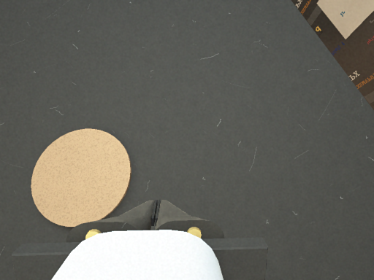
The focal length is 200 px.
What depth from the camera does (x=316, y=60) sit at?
0.216 m

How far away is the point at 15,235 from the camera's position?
162mm

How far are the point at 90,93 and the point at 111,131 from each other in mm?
49

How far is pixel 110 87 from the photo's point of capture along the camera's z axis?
0.671 ft

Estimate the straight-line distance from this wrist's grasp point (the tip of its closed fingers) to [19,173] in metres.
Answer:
0.143

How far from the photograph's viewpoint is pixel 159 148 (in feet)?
0.607

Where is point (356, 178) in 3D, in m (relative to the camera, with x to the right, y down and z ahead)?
(0.151, 0.034, 0.177)

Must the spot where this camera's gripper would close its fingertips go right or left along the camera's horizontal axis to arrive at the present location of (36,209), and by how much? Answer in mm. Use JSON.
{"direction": "left", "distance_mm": 110}

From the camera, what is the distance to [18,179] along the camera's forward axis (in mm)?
175

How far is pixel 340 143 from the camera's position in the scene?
187mm

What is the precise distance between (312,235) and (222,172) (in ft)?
0.287

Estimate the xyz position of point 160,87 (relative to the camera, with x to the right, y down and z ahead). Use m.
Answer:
(-0.027, -0.055, 0.205)

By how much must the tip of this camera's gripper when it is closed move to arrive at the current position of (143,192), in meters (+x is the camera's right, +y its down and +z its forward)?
(-0.020, 0.006, 0.050)

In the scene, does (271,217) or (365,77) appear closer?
(271,217)

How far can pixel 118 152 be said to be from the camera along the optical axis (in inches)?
7.07

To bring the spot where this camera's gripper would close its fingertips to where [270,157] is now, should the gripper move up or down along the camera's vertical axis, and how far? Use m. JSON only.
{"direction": "up", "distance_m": 0.023}

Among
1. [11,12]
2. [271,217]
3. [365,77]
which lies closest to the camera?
[271,217]

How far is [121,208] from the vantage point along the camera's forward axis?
0.553 feet

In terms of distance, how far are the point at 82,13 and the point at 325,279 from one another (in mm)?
357

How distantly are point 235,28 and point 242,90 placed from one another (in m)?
0.083

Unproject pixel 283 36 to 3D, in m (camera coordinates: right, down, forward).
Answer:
(0.110, -0.118, 0.226)

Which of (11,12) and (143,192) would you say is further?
(11,12)

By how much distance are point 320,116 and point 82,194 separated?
23.3 cm

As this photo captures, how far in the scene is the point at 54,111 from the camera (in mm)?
196

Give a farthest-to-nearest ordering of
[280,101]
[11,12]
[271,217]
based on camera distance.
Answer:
[11,12] > [280,101] > [271,217]

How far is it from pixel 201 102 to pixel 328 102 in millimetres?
128
